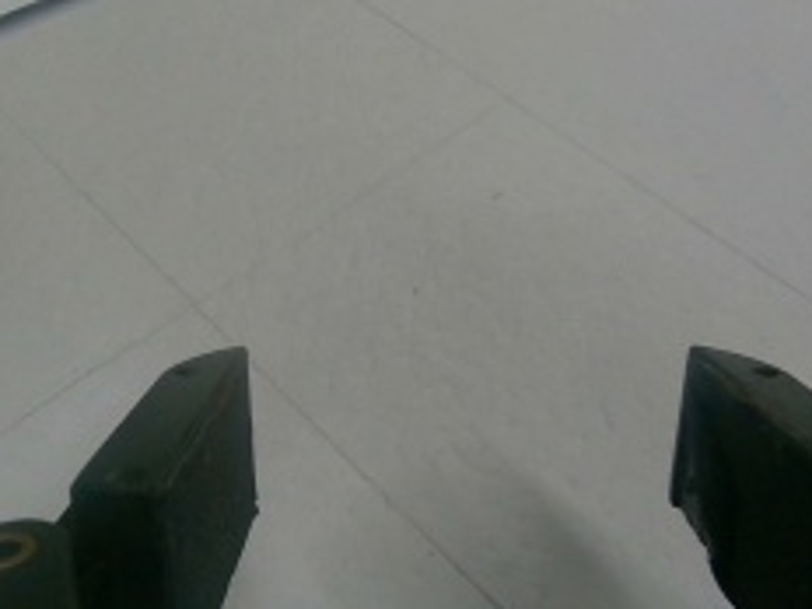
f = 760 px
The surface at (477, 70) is 0mm above the table.
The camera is 121mm above the table.
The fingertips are 23mm off the table.
